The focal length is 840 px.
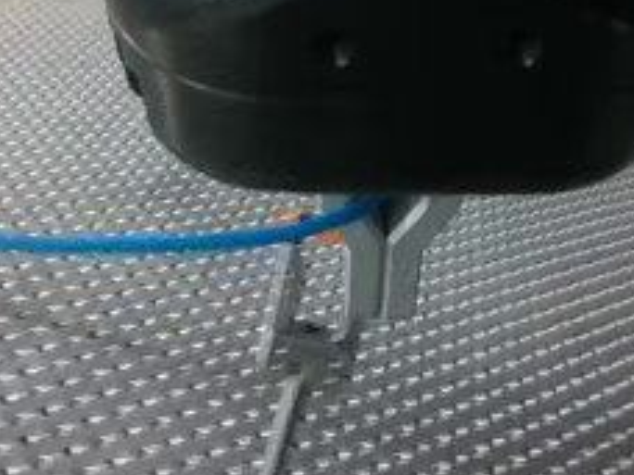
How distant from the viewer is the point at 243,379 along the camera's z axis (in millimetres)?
446

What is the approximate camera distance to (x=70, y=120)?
649mm

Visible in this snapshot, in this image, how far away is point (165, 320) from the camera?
47.3 centimetres

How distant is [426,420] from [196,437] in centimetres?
12.4

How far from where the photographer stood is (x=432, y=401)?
462mm

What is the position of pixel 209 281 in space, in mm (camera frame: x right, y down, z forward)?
(-65, 27, 511)

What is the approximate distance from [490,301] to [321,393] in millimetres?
163

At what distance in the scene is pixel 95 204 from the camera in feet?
1.831

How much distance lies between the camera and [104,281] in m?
0.489

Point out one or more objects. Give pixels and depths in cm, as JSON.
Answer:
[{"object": "slim metal post", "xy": [276, 448], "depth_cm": 31.7}]

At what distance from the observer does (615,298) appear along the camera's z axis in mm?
599

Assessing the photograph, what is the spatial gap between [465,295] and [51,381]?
10.76 inches

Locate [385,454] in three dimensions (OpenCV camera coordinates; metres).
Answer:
(0.034, 0.109, 0.422)

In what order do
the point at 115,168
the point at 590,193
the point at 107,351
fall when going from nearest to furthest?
the point at 107,351 < the point at 115,168 < the point at 590,193

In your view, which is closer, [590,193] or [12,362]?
[12,362]

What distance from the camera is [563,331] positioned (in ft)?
1.798

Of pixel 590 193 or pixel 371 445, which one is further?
pixel 590 193

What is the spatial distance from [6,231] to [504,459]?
1.037ft
